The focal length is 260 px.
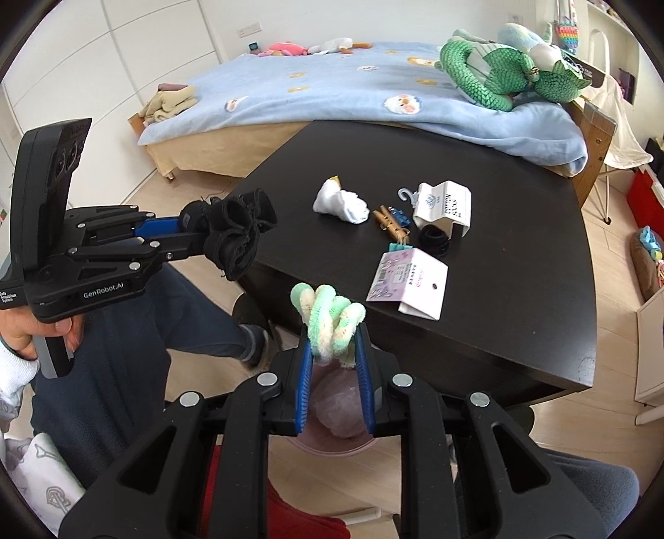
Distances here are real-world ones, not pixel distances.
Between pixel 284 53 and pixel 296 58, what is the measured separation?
0.783 feet

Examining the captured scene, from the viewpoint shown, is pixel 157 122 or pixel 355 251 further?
pixel 157 122

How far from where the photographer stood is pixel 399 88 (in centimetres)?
53.9

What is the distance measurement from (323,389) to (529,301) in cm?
46.2

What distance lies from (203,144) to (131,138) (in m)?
1.103

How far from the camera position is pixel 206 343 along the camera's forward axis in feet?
1.229

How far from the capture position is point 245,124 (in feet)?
2.131

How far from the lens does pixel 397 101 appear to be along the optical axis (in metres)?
0.454

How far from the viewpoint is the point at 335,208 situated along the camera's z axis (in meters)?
0.301

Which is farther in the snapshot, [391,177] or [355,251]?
[391,177]

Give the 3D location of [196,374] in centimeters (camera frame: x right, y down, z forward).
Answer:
(-39.5, 31.0, 63.0)

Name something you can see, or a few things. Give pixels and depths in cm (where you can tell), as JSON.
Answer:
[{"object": "pink card", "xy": [409, 284], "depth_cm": 23.2}, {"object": "black band", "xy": [434, 241]}, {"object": "sock package", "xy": [446, 203], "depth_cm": 26.2}]

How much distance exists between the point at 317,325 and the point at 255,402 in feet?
0.156

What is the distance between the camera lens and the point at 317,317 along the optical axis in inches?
4.37

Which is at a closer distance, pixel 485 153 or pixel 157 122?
pixel 485 153

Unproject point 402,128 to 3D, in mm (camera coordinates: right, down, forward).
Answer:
(146, -290, 456)

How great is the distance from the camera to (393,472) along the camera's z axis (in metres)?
0.420

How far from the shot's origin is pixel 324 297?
11.9cm
